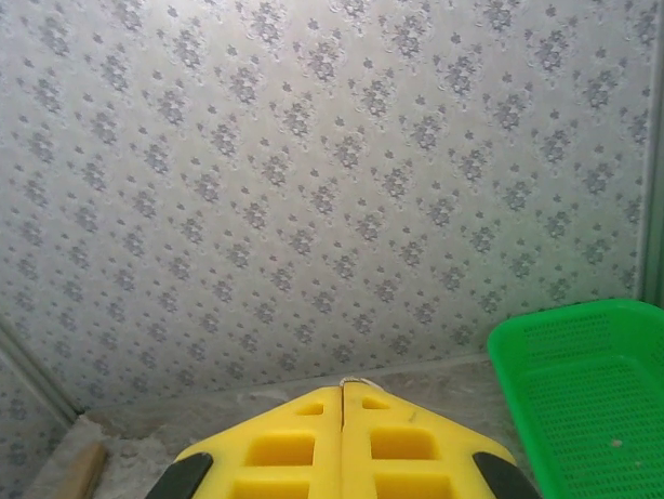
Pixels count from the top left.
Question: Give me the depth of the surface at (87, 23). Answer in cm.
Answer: about 56.3 centimeters

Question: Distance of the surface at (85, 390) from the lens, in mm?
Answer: about 953 millimeters

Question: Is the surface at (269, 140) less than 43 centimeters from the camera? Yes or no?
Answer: no

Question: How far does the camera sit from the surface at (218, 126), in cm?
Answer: about 61.9 centimeters

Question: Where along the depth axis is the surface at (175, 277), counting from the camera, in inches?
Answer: about 30.3 inches

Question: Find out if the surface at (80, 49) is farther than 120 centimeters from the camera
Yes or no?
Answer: no

